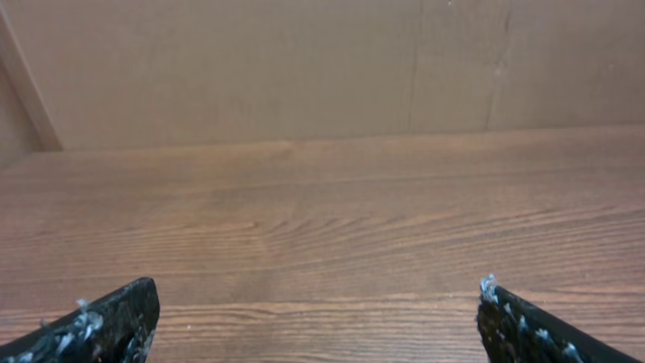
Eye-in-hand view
distance from camera to the point at (x=280, y=192)	46 cm
the point at (x=299, y=281) distance to camera	32 cm
the point at (x=177, y=270) camera distance	34 cm
the point at (x=624, y=110) camera depth	60 cm
the point at (x=157, y=102) vs the point at (x=50, y=207) closest	the point at (x=50, y=207)
line length the point at (x=157, y=102) to the point at (x=280, y=192)	31 cm
d(the point at (x=177, y=270), the point at (x=303, y=24))	41 cm
